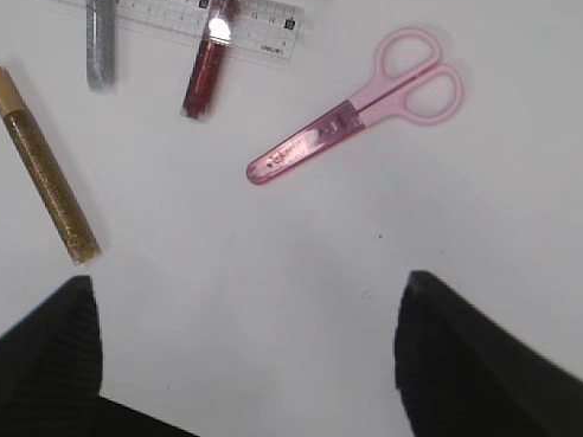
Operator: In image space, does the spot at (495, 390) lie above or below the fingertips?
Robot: below
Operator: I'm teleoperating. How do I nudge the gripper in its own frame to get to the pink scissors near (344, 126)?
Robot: 0.057m right / 0.035m down / 0.193m forward
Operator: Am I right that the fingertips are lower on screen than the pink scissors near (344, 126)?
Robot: yes
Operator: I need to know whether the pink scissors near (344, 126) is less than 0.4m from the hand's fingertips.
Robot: yes
